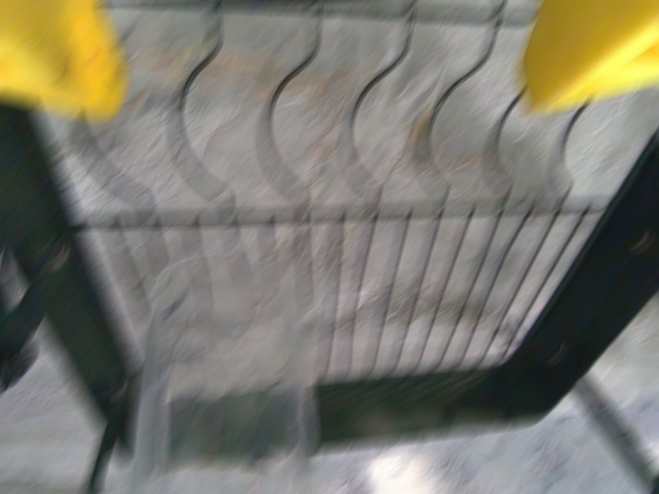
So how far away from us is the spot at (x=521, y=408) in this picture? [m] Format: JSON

{"result_m": 0.286}

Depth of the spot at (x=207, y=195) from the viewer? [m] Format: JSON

{"result_m": 0.208}

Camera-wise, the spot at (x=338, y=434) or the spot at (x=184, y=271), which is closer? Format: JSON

{"result": "spot at (x=184, y=271)"}

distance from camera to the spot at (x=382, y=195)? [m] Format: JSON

{"result_m": 0.226}

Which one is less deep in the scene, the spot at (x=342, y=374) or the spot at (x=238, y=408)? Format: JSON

{"result": "spot at (x=238, y=408)"}

